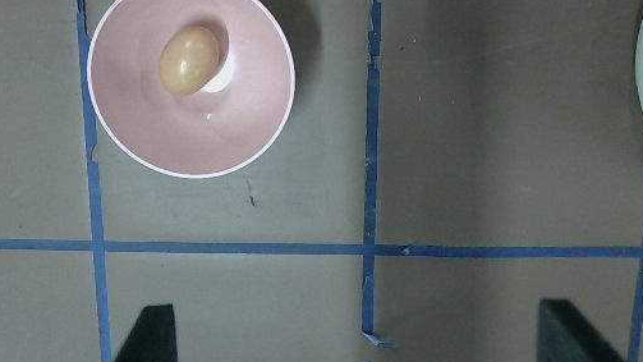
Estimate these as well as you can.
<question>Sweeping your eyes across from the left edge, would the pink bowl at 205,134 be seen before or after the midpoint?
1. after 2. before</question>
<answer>2</answer>
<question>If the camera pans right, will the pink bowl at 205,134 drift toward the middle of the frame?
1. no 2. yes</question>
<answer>1</answer>
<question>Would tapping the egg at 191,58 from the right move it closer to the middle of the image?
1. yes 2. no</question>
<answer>2</answer>
